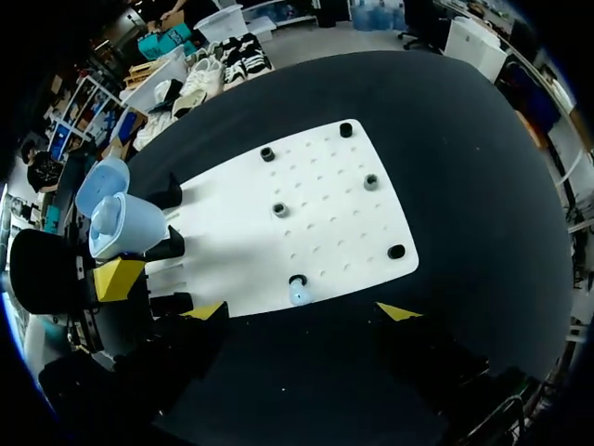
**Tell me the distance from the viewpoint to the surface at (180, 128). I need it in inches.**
9.8 in

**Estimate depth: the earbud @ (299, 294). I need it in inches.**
4.7 in

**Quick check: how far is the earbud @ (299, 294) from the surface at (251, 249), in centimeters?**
6.8 cm

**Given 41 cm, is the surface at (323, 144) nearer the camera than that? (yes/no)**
yes

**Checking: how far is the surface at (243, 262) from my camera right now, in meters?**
0.168 m

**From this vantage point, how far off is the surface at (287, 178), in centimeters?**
17.5 cm

